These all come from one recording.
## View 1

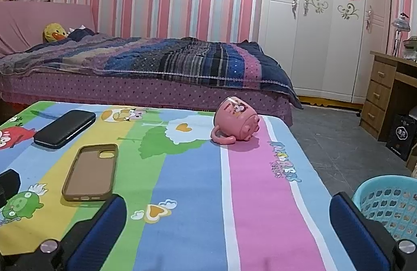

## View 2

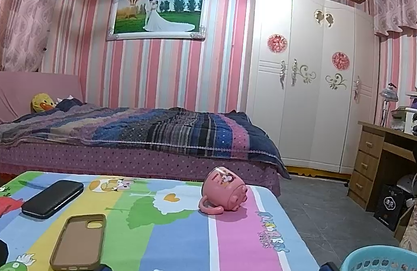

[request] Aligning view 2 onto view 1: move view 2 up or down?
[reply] up
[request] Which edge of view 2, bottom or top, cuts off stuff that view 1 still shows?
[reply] bottom
